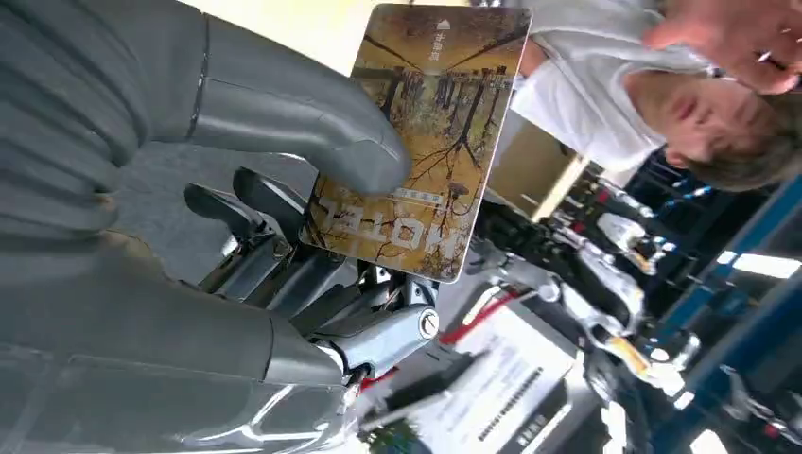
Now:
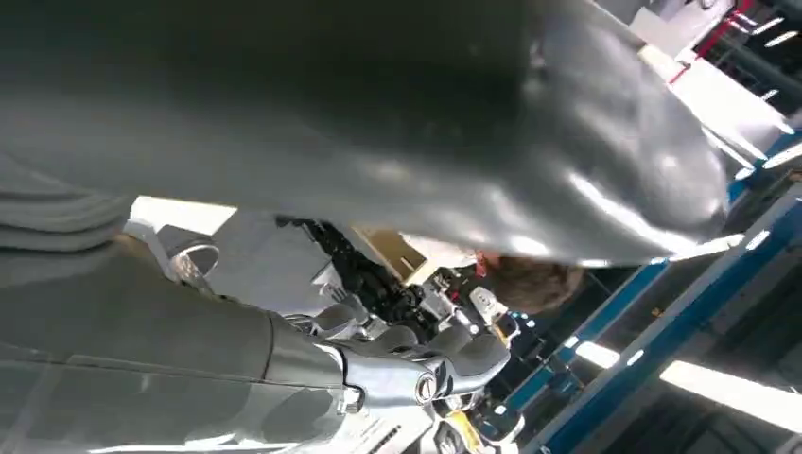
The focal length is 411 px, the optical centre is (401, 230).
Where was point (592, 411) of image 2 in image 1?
[772, 327]
